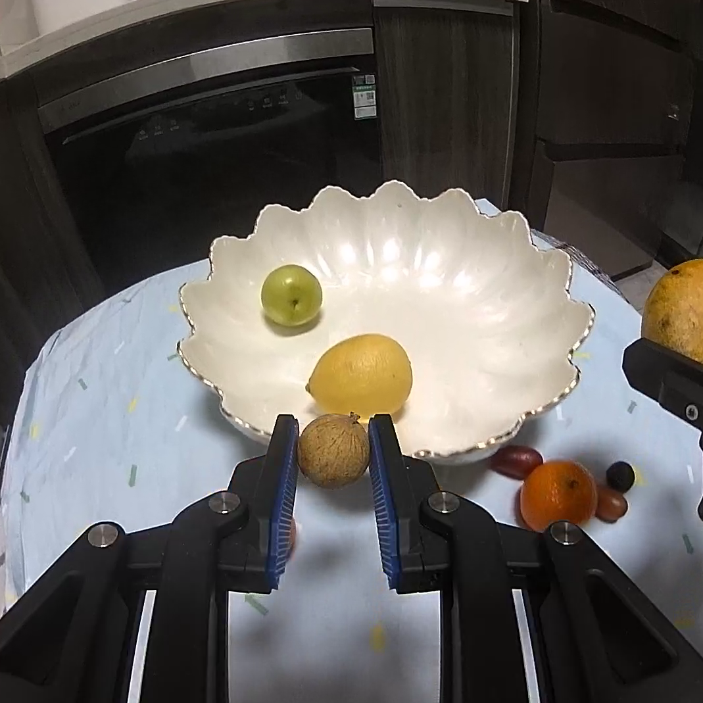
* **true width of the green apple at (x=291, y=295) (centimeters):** 4.8
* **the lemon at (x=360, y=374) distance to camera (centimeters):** 22.5
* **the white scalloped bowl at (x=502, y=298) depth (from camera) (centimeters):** 31.6
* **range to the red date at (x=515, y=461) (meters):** 0.216
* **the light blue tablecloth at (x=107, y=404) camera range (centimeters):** 28.5
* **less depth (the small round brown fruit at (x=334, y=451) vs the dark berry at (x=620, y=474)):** small round brown fruit
